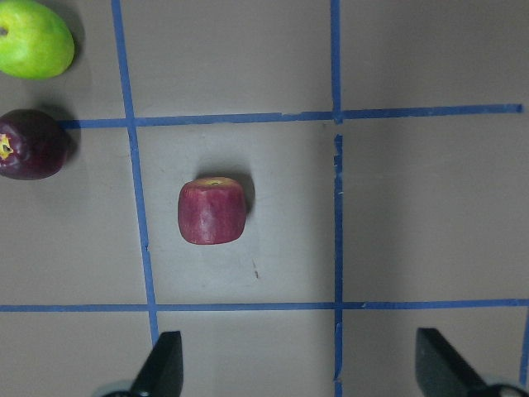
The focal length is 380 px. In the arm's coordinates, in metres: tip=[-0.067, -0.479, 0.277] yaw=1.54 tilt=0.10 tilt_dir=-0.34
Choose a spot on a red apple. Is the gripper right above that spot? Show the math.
Red apple: pixel (212, 203)
Where the gripper would land: (286, 194)
Offset right in the image ≈ -0.077 m
Offset up in the image ≈ 0.006 m, after correcting for the viewing angle (in raw pixels, the point is below the landing spot)
Image right, in the arm's axes = (cos(yaw), sin(yaw)) = (cos(1.54), sin(1.54)) = (0.031, 1.000)
Image up, in the arm's axes = (-sin(yaw), cos(yaw)) = (-1.000, 0.031)
Move = offset right × image right + offset up × image up = -0.077 × (0.031, 1.000) + 0.006 × (-1.000, 0.031) = (-0.008, -0.077) m
Goal = tip + move = (-0.067, -0.479) + (-0.008, -0.077) = (-0.075, -0.556) m
Length of the move = √((-0.008)² + (-0.077)²) = 0.077 m
Lined up (within 0.02 m)? 0.077 ≥ 0.02, so no
